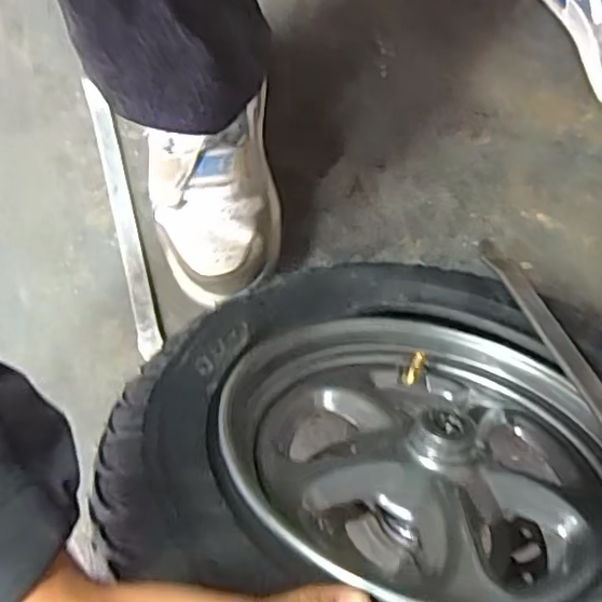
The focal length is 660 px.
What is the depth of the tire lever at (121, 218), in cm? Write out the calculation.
Edge pixels: (96, 88), (153, 355)
Physical span ≈ 24.6 cm
Apparent span = √((153 - 96)² + (355 - 88)²) = 273 px
Distance from the camera = focal length × physical span / apparent span = 660 × 24.6 / 273 = 59.5 cm
